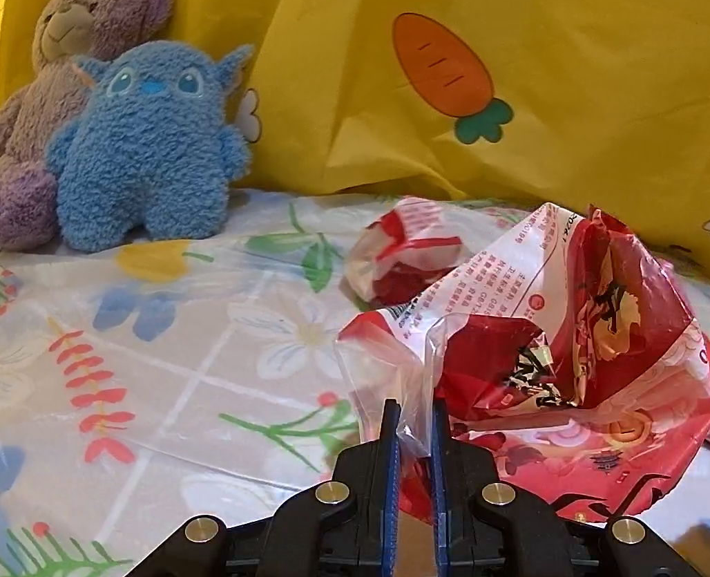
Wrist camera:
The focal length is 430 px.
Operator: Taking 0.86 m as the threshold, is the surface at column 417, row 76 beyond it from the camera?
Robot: no
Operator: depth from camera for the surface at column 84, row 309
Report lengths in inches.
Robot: roughly 10.3 in
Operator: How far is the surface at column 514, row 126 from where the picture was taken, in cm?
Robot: roughly 40.4 cm
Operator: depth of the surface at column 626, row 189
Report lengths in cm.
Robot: roughly 36.7 cm
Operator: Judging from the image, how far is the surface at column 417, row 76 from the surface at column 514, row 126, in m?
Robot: roughly 0.116 m
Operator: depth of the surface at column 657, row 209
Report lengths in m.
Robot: roughly 0.360 m
